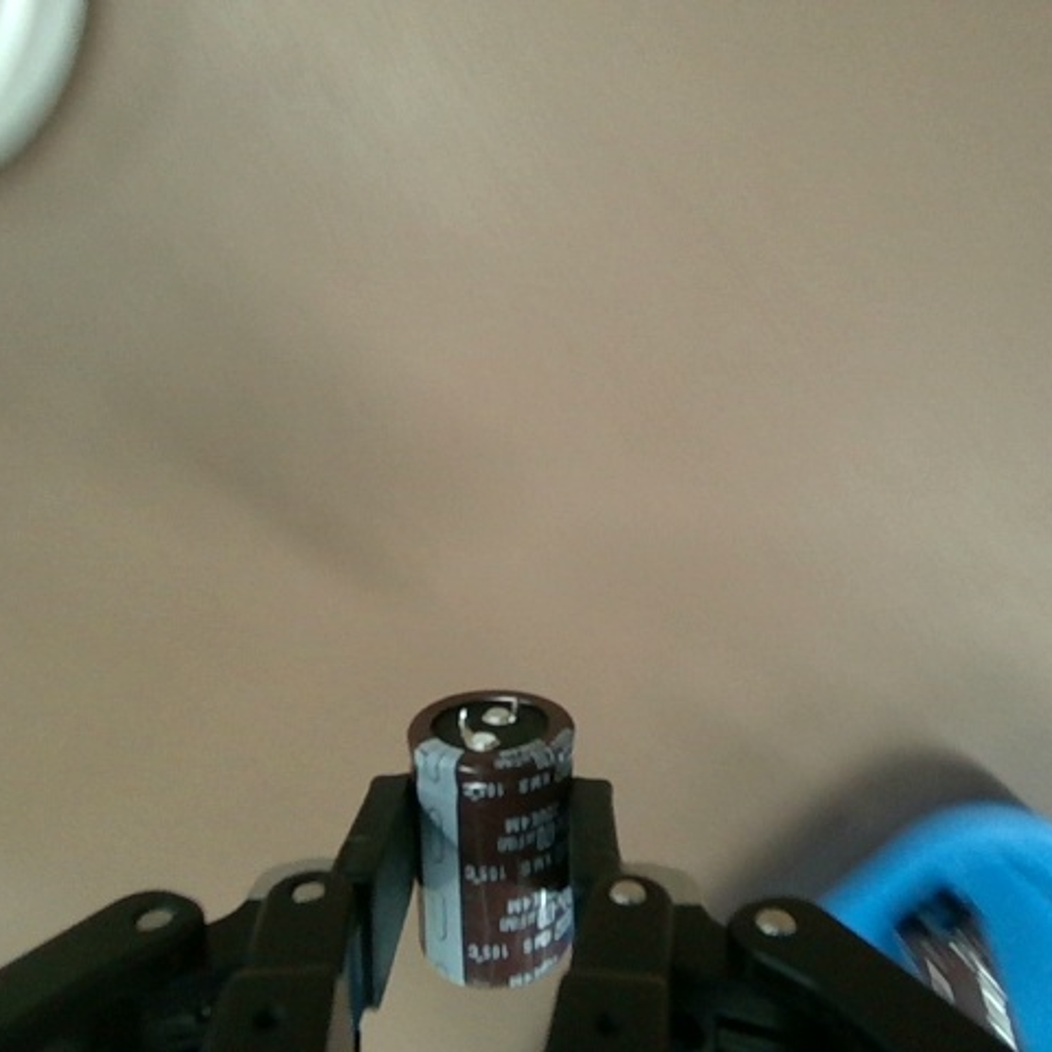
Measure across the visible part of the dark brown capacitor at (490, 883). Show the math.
True size ≈ 5.2 cm
Edge pixels: (490, 693), (490, 987)
Size in the image = 987 − 693 = 294 px
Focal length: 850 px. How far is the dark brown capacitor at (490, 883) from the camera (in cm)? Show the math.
Distance from the camera = focal length × true size ÷ size in the image = 850 × 5.2 ÷ 294 = 15.0 cm
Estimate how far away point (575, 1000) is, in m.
0.089
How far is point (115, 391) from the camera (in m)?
0.304
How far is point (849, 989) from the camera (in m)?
0.096
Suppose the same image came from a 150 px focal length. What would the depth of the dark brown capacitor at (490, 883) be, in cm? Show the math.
Distance from the camera = focal length × true size ÷ size in the image = 150 × 5.2 ÷ 294 = 2.7 cm
